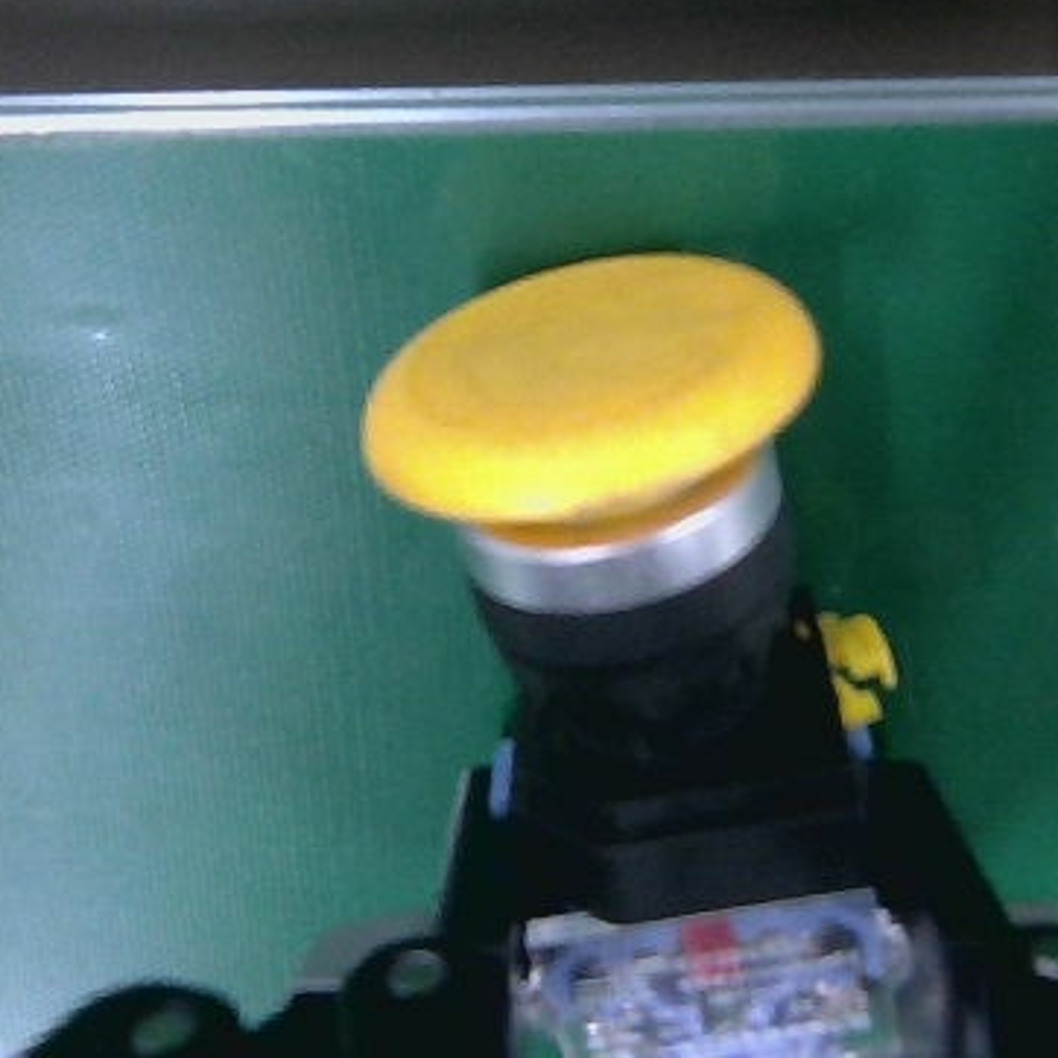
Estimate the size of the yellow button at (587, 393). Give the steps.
Physical size: about 4.1 cm
Endpoints: (367, 449), (815, 337)
Size in the image = sqrt((815 - 367)^2 + (449 - 337)^2) = 462 px
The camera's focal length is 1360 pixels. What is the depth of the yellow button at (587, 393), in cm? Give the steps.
Distance = focal length * physical size / size in the image = 1360 * 4.1 / 462 = 12.1 cm
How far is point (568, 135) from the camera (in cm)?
13.1
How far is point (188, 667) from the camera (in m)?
0.152
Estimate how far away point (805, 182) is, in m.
0.131
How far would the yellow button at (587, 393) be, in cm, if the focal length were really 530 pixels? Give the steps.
Distance = focal length * physical size / size in the image = 530 * 4.1 / 462 = 4.7 cm
